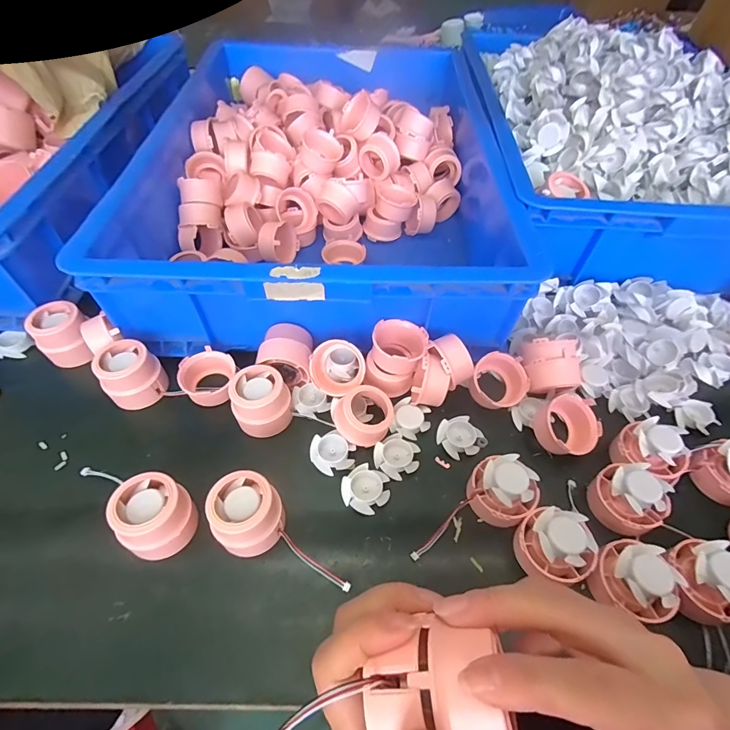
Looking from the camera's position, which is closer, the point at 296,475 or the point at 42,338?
the point at 296,475

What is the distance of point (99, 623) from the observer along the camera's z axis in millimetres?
279

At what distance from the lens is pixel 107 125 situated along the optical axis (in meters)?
0.514

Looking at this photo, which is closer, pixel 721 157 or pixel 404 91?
pixel 721 157

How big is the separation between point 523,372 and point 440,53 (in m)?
0.597

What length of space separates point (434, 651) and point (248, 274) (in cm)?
28.7

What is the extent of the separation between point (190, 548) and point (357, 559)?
0.437ft

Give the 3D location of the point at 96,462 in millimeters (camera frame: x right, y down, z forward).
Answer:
(-239, 88, 351)

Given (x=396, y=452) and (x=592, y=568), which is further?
(x=396, y=452)

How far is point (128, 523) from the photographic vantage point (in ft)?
0.926

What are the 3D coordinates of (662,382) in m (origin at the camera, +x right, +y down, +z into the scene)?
(0.291, 0.019, 0.390)

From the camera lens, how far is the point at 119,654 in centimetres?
26.7

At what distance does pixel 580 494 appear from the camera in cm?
34.3

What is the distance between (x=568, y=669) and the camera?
13.4cm

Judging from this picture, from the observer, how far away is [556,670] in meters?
0.134

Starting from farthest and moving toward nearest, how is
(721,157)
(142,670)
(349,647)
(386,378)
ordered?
(721,157), (386,378), (142,670), (349,647)

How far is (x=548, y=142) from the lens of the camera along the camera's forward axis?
483mm

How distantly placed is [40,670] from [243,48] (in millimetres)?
833

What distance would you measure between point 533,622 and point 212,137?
0.615 meters

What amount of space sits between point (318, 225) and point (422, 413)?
30.7cm

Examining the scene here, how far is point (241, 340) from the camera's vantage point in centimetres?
42.2

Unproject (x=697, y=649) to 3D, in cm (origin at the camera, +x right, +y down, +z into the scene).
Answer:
(23.7, 20.3, 27.4)

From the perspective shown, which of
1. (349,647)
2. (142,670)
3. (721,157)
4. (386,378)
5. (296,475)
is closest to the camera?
(349,647)
